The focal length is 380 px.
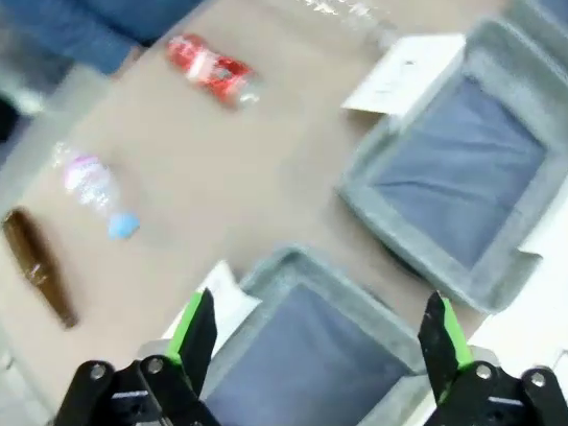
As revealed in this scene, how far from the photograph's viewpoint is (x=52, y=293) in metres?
0.441

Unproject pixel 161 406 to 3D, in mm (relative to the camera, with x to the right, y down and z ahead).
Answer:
(-30, 48, 82)

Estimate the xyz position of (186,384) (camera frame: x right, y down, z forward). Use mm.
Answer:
(-26, 45, 90)

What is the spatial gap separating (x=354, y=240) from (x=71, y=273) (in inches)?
15.27

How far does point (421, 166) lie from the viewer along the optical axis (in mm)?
436

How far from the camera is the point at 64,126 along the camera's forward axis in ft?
5.614

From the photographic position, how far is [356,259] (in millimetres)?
434

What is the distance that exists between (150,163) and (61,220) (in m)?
0.168

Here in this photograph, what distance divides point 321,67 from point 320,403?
42.3cm

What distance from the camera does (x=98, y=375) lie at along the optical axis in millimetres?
89

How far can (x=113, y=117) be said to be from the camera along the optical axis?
506mm

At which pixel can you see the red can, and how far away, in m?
[212, 68], 0.449 m

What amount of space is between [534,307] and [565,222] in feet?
0.438

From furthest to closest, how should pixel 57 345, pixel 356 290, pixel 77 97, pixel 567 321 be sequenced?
pixel 77 97 → pixel 57 345 → pixel 567 321 → pixel 356 290

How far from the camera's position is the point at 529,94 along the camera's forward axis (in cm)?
40.3

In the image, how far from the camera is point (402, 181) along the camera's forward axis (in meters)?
0.437

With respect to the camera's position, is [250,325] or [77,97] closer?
[250,325]

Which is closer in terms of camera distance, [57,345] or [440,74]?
[440,74]
